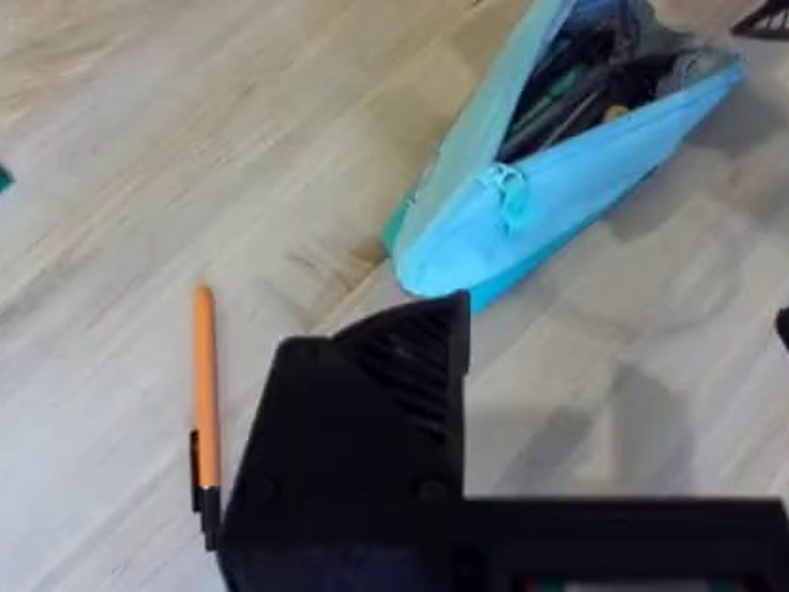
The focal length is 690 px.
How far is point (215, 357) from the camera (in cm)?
40.3
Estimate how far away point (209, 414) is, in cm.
38.7
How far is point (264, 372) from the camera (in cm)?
40.3
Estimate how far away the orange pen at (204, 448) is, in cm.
38.2
